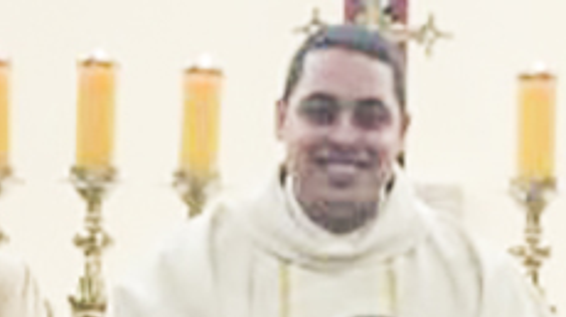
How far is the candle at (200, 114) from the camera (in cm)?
481.6
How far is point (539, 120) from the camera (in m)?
4.898
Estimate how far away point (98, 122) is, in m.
4.730
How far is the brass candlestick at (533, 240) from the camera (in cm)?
490.2
